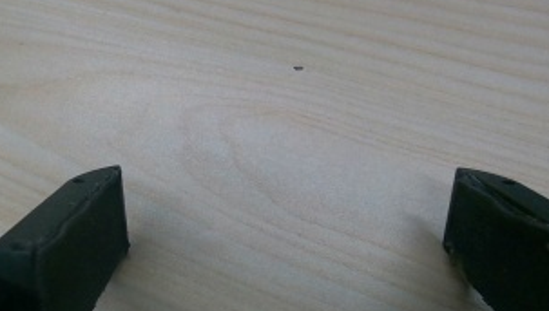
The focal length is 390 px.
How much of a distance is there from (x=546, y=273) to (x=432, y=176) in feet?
0.165

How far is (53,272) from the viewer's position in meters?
0.059

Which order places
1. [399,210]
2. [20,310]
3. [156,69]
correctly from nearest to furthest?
[20,310] < [399,210] < [156,69]

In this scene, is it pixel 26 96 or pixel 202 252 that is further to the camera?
pixel 26 96

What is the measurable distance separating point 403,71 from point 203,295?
0.095m

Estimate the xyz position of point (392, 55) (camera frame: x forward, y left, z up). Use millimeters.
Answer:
(137, -40, 34)

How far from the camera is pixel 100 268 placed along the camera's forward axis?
0.075m

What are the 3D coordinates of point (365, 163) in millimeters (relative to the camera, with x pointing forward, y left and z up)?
(115, -26, -2)

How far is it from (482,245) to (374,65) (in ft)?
0.238

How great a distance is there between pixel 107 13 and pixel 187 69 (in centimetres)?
4.2

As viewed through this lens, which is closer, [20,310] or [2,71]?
[20,310]

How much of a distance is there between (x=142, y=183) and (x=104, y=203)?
1.27 inches

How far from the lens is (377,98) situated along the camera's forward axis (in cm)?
12.8

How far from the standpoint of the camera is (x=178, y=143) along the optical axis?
0.378ft

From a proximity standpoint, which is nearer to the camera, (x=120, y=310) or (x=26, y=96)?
(x=120, y=310)

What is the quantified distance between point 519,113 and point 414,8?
0.053m

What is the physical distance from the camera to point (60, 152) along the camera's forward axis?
0.366 feet

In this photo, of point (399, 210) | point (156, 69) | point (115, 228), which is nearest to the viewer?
point (115, 228)

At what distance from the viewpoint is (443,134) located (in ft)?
0.400

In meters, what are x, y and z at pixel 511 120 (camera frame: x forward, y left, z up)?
(0.126, -0.073, 0.011)

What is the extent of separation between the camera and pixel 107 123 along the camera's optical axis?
0.385 ft

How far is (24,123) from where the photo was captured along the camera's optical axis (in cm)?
11.6

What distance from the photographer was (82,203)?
0.227 ft
